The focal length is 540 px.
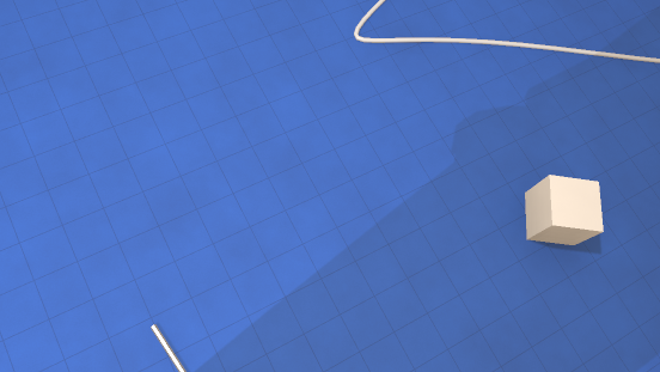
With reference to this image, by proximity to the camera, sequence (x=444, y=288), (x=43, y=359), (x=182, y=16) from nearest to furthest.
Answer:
(x=43, y=359)
(x=444, y=288)
(x=182, y=16)

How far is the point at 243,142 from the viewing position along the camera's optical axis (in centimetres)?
39.3

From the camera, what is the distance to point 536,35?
464 mm

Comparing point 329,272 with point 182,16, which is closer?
point 329,272

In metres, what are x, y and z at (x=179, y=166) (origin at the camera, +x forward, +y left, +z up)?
(0.381, 0.104, 0.013)

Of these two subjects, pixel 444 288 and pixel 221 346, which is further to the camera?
pixel 444 288

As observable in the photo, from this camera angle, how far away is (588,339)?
0.374m

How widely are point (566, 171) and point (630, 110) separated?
0.089 metres

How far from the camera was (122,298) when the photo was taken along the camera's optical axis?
0.345 meters

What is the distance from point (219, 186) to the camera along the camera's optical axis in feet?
1.244

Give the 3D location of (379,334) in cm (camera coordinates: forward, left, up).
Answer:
(35.7, -3.3, -9.8)

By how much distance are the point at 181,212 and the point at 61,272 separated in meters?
0.081

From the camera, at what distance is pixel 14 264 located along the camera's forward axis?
344 mm

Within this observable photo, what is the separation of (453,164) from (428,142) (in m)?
0.025

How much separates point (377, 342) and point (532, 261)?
130 millimetres

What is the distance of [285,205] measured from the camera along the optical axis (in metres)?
0.380

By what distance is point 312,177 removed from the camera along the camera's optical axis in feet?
1.281

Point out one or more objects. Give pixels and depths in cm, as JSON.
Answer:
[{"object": "block", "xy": [563, 211], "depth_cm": 36.6}]
